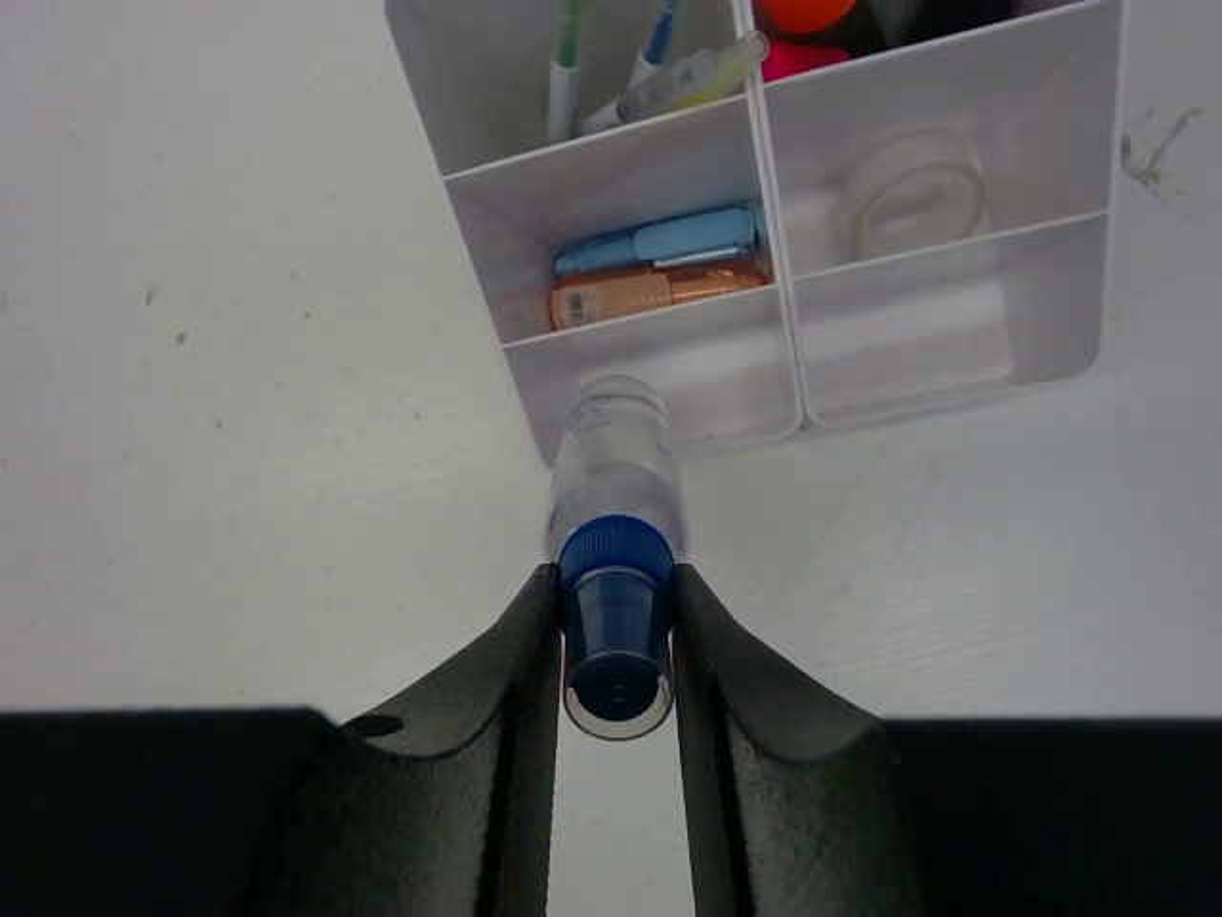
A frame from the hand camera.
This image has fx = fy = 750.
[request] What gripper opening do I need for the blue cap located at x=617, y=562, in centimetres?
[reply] 1.7 centimetres
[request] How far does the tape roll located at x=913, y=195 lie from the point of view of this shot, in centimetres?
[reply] 27.0 centimetres
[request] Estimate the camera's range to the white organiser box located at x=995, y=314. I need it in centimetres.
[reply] 30.3 centimetres
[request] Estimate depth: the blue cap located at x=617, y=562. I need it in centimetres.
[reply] 12.9 centimetres
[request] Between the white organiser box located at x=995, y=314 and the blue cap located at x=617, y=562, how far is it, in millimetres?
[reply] 244 millimetres
